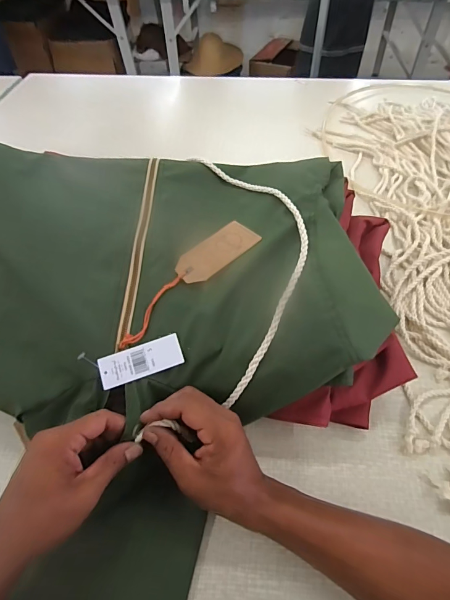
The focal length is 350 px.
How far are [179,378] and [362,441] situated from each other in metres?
0.22

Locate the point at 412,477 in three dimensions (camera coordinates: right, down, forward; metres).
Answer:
(0.200, 0.189, 0.364)

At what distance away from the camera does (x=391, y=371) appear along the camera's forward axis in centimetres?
37.8

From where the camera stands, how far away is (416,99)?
0.87m

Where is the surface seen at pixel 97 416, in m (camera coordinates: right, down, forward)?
(-0.112, 0.103, 0.319)

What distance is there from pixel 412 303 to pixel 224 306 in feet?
0.97

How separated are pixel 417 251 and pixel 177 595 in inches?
21.19

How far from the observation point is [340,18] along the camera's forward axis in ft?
5.47

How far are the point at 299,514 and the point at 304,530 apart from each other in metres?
0.01

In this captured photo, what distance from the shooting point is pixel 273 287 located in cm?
36.4

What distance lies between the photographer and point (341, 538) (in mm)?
292

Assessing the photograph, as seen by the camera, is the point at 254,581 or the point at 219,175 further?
the point at 219,175

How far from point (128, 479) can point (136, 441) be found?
0.05 m

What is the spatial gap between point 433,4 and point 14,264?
7.876ft

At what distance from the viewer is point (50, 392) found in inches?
14.78

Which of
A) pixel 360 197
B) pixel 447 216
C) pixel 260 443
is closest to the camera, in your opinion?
pixel 260 443

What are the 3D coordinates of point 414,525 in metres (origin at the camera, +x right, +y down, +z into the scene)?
(0.188, 0.222, 0.337)

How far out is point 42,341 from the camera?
0.38m

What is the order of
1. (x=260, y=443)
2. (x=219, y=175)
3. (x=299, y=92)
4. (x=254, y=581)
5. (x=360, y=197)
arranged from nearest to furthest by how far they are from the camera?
(x=254, y=581) → (x=260, y=443) → (x=219, y=175) → (x=360, y=197) → (x=299, y=92)

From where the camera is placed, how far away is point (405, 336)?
456mm

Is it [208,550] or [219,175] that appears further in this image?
[219,175]

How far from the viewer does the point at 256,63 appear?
224.8 cm

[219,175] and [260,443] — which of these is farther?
[219,175]
